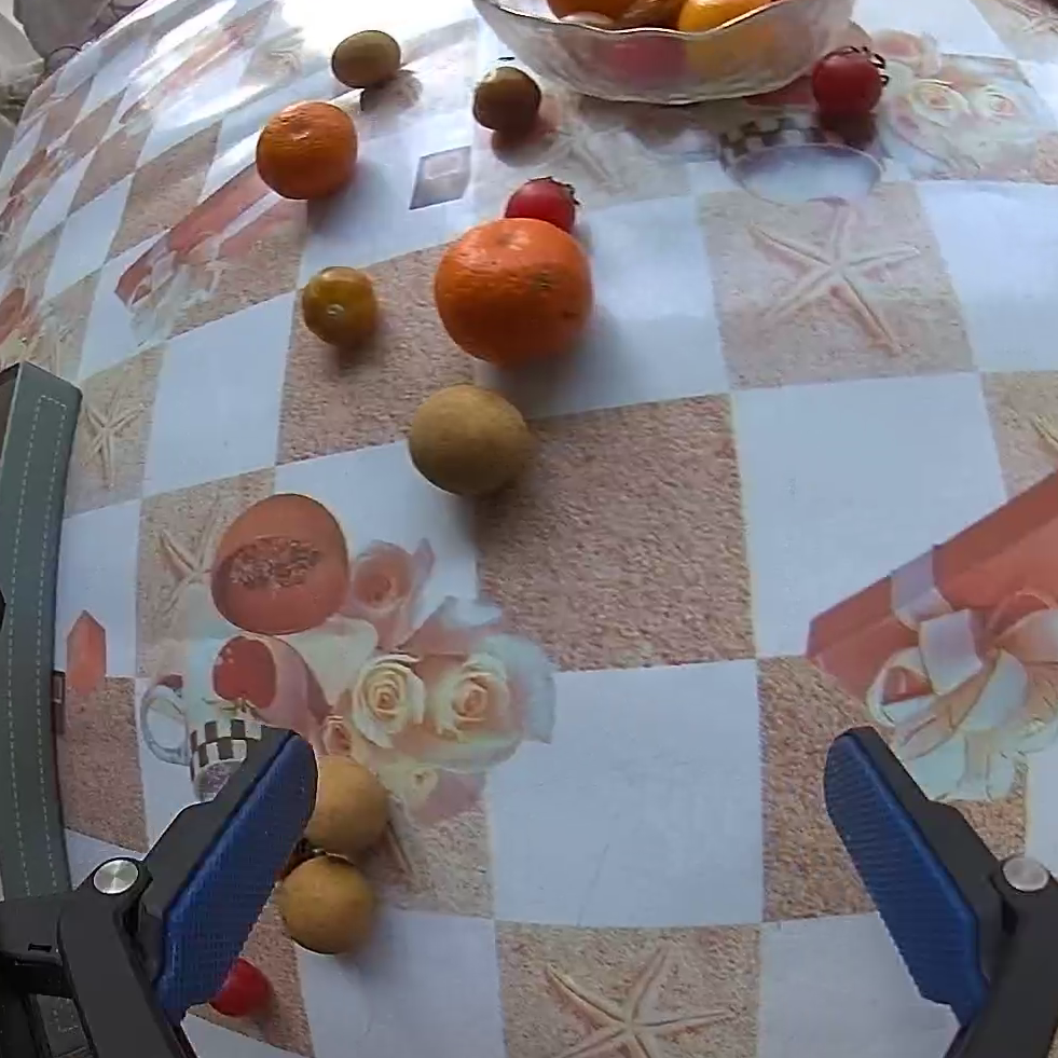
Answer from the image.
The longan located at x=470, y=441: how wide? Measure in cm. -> The longan located at x=470, y=441: about 2.9 cm.
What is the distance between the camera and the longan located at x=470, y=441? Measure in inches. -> Somewhere near 5.7 in.
